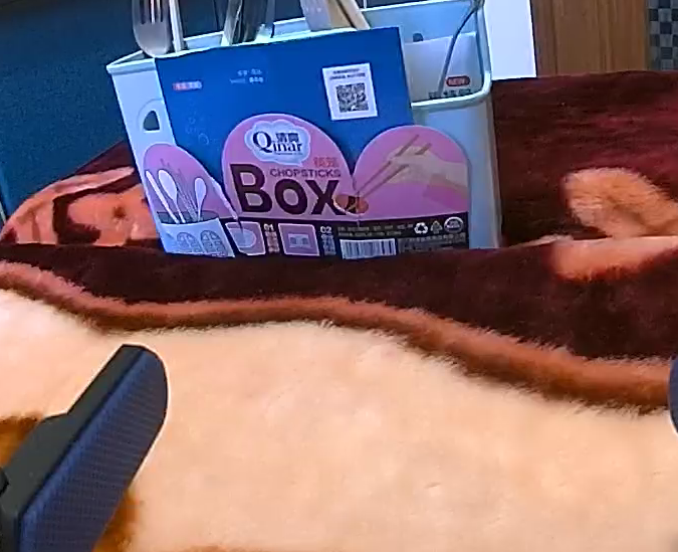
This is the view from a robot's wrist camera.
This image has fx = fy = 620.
From the camera, how far is point (290, 0) (inches)?
44.3 inches
What's the depth to point (670, 325) (inches)?
7.8 inches
By how much does the camera's distance to point (236, 526) exceed its distance to point (61, 477) (inches)?
3.3 inches
Calculate the distance from point (290, 0) to point (670, 325). Use inches.
43.5 inches
Estimate, in the real 3D scene, the distance from point (236, 526) to point (442, 177). Use inches.
6.8 inches
checking depth order, point (543, 322) or point (442, 177) nearer the camera?
Point (543, 322)
Give the 3D distance separating point (543, 322) and point (61, 477). Use inches.
7.1 inches
depth from camera for point (40, 58)
Use inches.
29.2 inches
